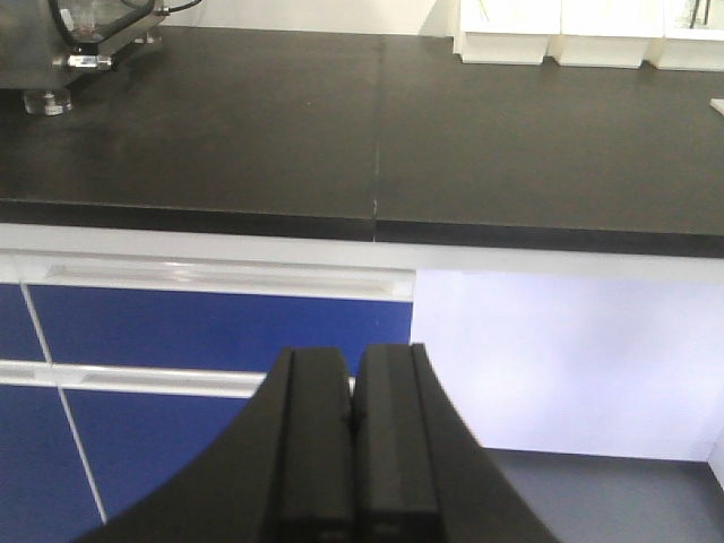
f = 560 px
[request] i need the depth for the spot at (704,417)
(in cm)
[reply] Maybe 104.0 cm.
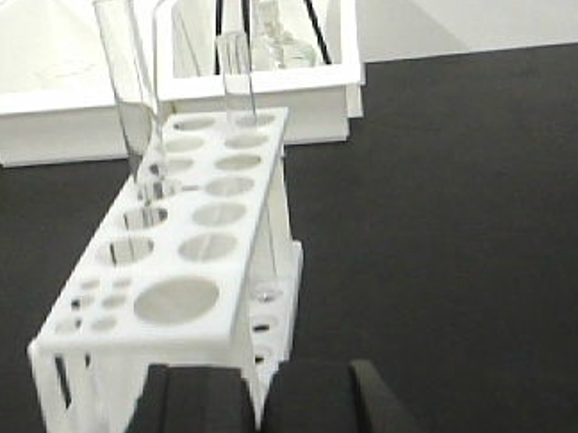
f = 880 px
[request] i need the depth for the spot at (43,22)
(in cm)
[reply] Maybe 83.5 cm.
